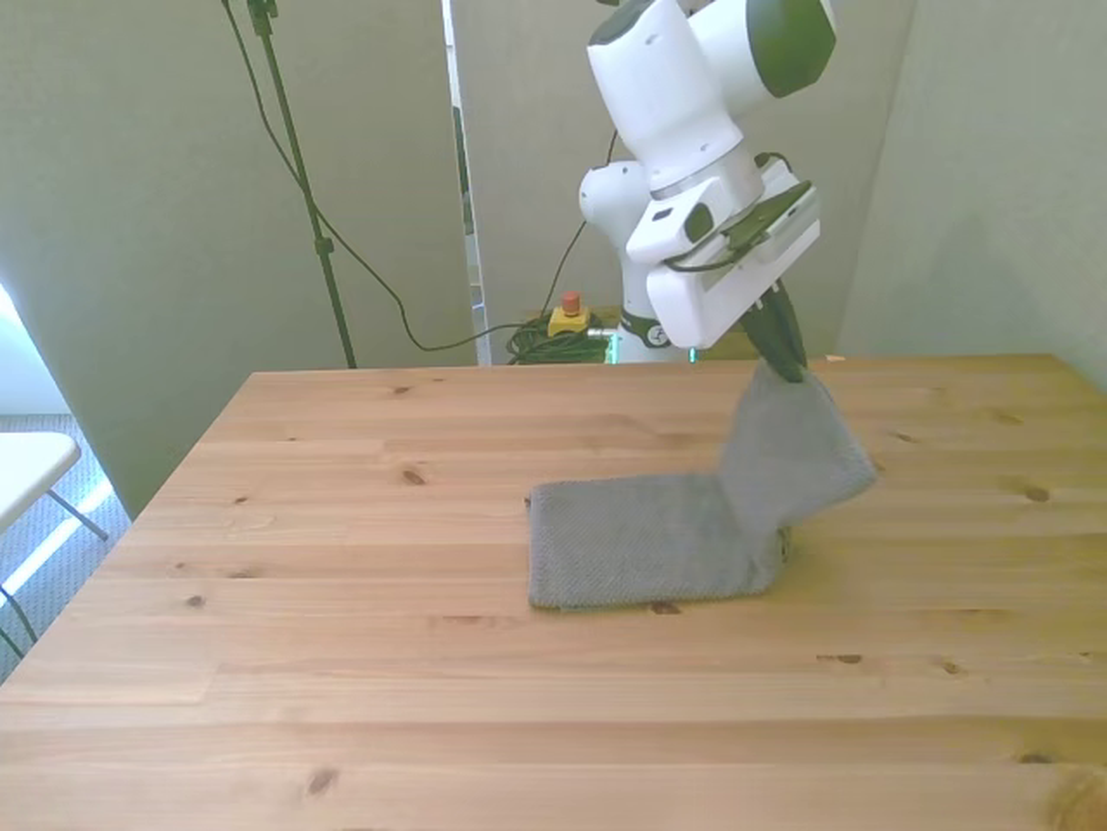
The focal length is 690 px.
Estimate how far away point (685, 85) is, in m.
0.513
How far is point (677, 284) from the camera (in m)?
0.543
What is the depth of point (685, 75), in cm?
51.1
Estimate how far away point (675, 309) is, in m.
0.556
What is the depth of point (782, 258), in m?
0.611
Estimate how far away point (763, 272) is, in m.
0.598
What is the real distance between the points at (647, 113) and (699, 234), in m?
0.099
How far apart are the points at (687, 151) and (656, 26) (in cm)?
9.0
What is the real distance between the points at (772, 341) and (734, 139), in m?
0.179
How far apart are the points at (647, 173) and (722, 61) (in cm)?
10.9
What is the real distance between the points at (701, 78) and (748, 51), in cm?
6.7
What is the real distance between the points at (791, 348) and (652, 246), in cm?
17.9
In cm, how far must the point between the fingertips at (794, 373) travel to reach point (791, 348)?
3.1
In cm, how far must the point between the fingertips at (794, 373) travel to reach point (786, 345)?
3.8
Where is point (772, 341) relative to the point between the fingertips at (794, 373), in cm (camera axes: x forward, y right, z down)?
-3.1, -3.1, -2.6
